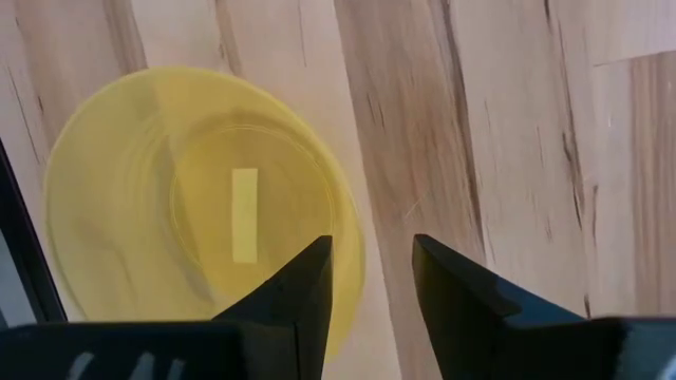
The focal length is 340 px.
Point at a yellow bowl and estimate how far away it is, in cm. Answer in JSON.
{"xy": [195, 190], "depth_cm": 15.9}
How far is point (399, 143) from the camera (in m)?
0.141
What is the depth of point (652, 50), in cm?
11.9
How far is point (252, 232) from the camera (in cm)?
15.9
